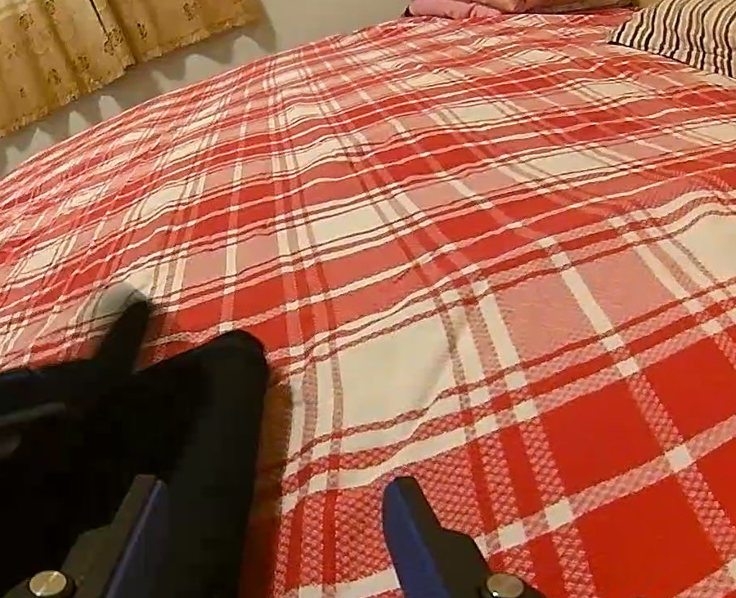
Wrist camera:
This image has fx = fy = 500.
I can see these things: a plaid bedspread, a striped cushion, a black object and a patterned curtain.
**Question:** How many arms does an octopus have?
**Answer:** An octopus has eight arms.

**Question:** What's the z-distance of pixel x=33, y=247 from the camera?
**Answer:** Approximately 0.50 m

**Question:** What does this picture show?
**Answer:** It shows a close view across a bed with a red and white plaid cover, with a black item on the left and gripper jaws at the bottom edge.

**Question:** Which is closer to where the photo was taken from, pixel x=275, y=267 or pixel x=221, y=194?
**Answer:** Pixel x=275, y=267

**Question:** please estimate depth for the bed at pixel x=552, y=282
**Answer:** Approximately 0.23 m

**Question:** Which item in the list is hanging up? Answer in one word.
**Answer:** Curtain

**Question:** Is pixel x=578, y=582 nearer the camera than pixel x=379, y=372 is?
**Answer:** Yes

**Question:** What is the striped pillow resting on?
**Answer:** The striped pillow is on the bed.

